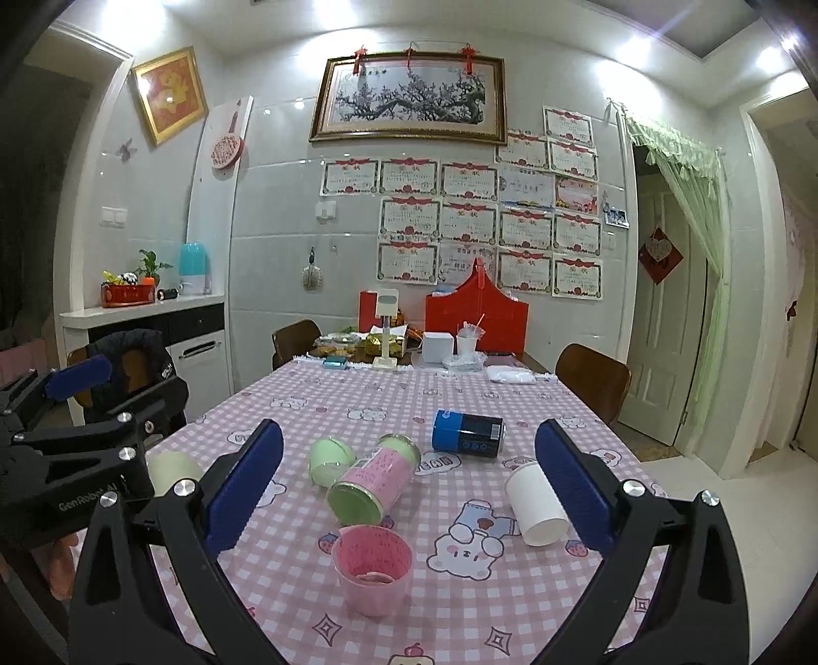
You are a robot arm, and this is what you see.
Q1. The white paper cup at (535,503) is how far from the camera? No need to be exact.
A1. approx. 0.29 metres

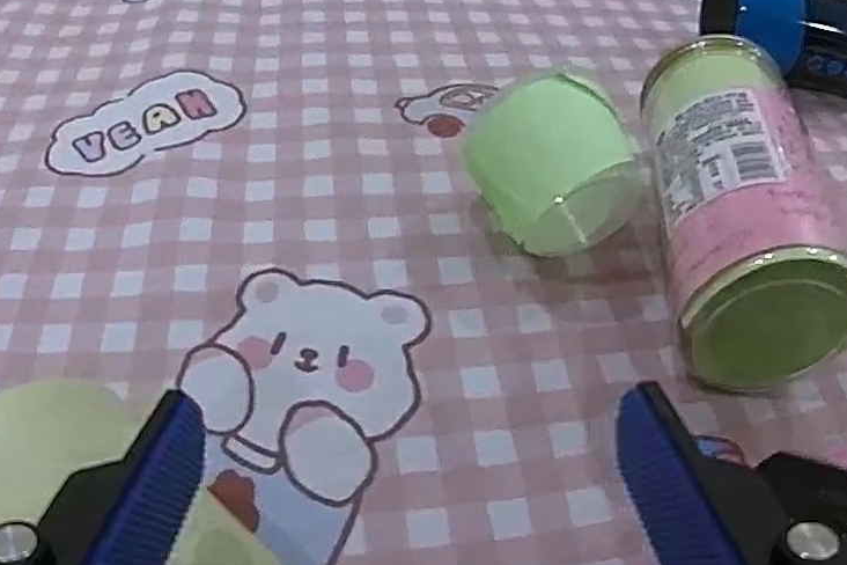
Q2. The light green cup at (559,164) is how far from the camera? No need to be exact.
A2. approx. 0.24 metres

